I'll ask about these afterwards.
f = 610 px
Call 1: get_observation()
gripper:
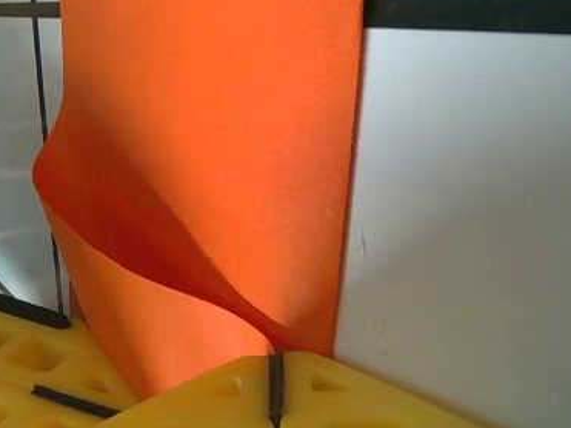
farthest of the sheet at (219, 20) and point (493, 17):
The sheet at (219, 20).
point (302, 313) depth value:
9.5 centimeters.
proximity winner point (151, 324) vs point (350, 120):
Point (350, 120).
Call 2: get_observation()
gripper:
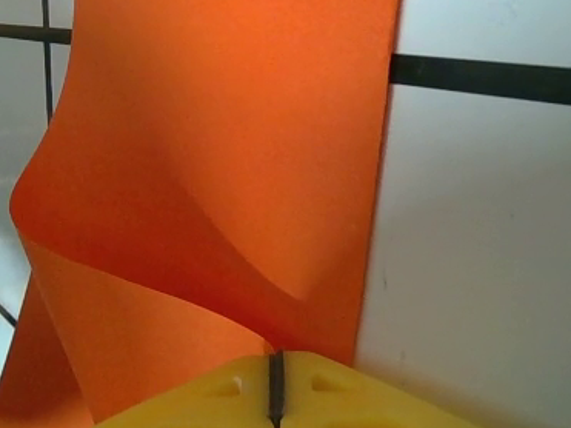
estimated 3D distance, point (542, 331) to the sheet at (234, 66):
6.2 centimeters.
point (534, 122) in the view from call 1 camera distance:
6.2 centimeters.
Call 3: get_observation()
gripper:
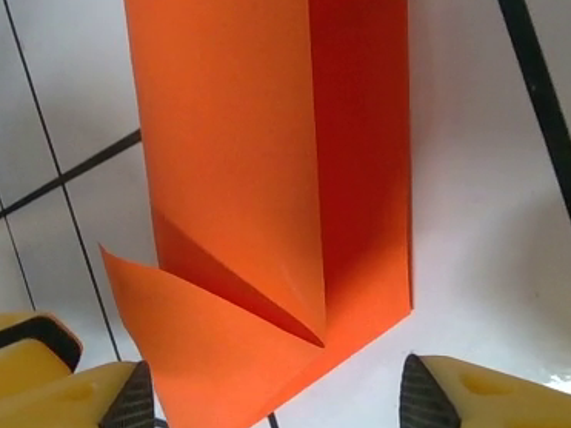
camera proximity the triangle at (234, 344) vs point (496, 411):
Point (496, 411).
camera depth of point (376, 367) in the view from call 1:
8.6 centimeters.
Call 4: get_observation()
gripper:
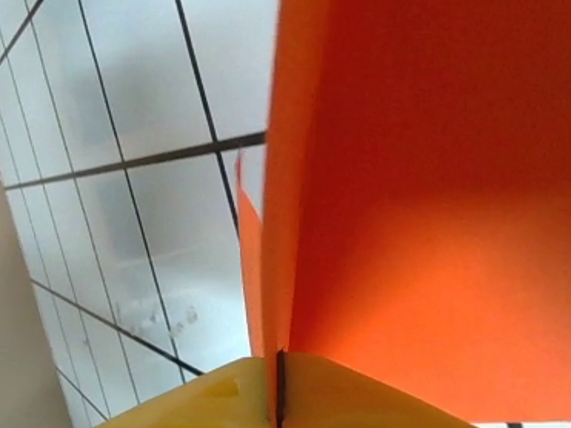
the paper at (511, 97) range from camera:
10.4 centimeters.
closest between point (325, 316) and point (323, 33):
Point (323, 33).
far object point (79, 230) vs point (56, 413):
Point (56, 413).
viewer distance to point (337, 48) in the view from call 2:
8.7 centimeters.
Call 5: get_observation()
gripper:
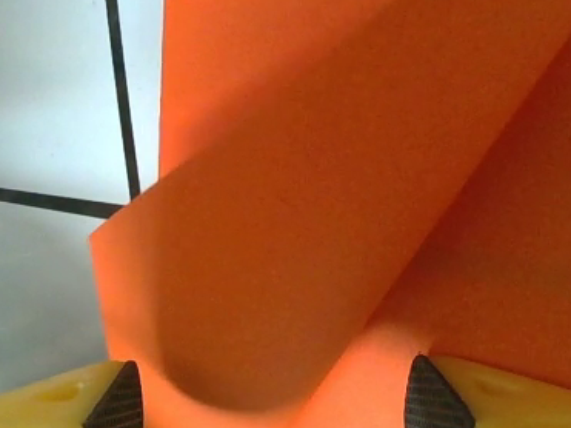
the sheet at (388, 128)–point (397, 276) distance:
2.4 centimeters.
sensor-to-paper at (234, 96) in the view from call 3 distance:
12.3 centimeters.
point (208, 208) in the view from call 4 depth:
22.3 centimeters.
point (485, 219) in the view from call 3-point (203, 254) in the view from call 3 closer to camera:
Point (485, 219) in the view from call 3.
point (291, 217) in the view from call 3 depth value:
11.7 centimeters.
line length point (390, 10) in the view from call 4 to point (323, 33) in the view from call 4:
2.0 centimeters.
